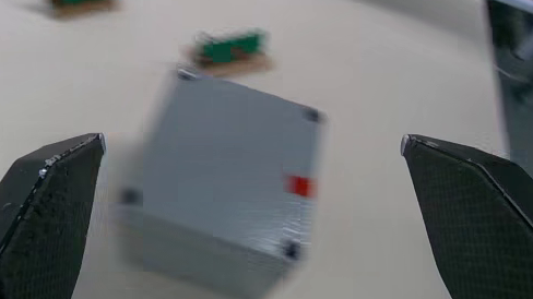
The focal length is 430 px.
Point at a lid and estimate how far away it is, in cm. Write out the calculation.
Pixel: (220, 153)
Edge pixels: (151, 138), (312, 187)
Apparent span = sqrt((312 - 151)^2 + (187 - 138)^2) = 168 px
True span: about 6.7 cm
Distance = focal length * true span / apparent span = 430 * 6.7 / 168 = 17.1 cm
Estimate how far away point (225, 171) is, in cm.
17.1
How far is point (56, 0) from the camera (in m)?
0.292
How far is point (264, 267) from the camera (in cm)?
16.2
